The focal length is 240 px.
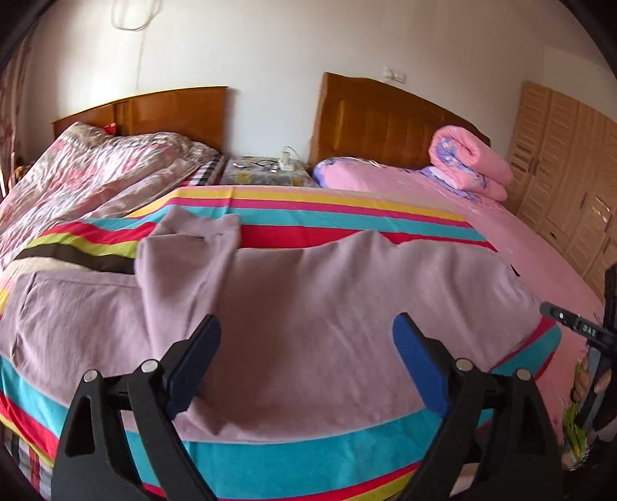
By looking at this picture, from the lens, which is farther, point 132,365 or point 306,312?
point 306,312

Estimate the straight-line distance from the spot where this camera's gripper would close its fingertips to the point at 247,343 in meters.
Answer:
0.117

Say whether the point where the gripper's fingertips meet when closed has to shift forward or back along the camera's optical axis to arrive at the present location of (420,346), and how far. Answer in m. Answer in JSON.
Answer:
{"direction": "back", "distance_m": 0.046}

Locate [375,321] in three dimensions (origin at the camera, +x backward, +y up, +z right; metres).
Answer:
(-0.277, -0.084, 0.084)

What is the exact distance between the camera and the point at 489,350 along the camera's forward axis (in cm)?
24.9

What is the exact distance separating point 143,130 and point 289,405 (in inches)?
68.18

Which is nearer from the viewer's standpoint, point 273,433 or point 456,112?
point 273,433

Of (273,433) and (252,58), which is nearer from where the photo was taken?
(273,433)

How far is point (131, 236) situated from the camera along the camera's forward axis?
32.6 centimetres

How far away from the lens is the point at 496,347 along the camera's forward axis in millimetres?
253

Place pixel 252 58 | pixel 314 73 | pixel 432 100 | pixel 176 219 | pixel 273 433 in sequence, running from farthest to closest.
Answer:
pixel 432 100, pixel 314 73, pixel 252 58, pixel 176 219, pixel 273 433

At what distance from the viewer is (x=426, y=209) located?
0.636m

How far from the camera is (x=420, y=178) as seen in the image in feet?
4.565

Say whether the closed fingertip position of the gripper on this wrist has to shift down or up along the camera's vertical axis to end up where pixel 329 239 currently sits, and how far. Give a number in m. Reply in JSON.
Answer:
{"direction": "up", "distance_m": 0.058}

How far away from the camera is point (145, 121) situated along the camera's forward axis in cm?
111.6

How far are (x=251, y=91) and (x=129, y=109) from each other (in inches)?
33.79

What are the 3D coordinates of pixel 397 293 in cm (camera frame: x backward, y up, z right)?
(-31.8, -5.8, 12.7)

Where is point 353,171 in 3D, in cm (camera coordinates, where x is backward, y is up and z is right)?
(-117.0, 42.4, 23.6)

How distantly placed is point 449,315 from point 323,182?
3.776 feet

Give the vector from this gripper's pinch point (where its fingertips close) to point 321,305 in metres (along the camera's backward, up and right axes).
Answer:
(-0.158, -0.029, 0.017)

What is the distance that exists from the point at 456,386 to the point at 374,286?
10.46 inches

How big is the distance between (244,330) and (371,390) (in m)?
0.143

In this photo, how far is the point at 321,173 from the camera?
136.2cm

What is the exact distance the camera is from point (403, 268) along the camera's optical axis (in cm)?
35.8

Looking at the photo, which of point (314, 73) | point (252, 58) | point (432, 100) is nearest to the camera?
point (252, 58)

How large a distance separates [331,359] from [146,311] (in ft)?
0.631

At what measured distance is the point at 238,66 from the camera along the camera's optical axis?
1.117m
